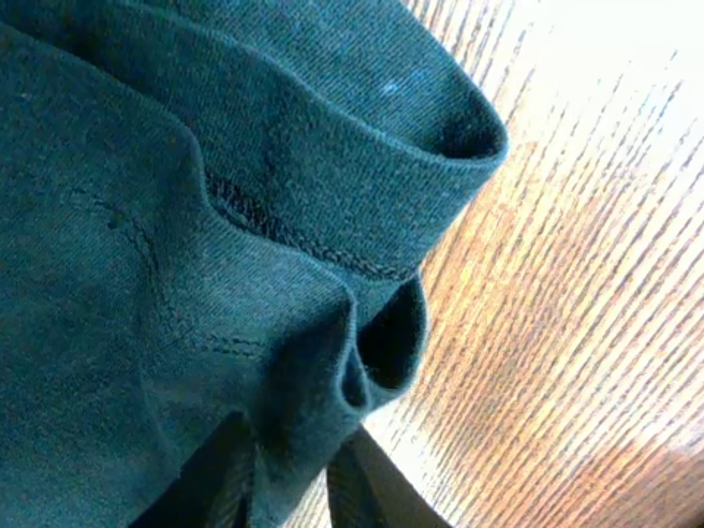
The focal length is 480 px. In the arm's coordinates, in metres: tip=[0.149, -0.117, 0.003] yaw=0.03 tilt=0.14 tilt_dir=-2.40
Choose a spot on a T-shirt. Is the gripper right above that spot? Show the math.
T-shirt: pixel (151, 184)
Spot straight below the gripper: (288, 436)
Error right in the picture ≈ -0.023 m
Error up in the picture ≈ 0.050 m
Picture right, in the arm's axes = (cos(yaw), sin(yaw)) = (cos(0.03), sin(0.03)) = (1.000, 0.030)
Picture up, in the arm's axes = (-sin(yaw), cos(yaw)) = (-0.030, 1.000)
Move = error right · picture right + error up · picture up = -0.023 · (1.000, 0.030) + 0.050 · (-0.030, 1.000) = (-0.025, 0.049) m
New position = tip + move = (0.149, -0.117) + (-0.025, 0.049) = (0.124, -0.068) m
Length of the move = √((-0.025)² + 0.049²) = 0.055 m
Lined up (within 0.02 m)? 0.055 ≥ 0.02, so no
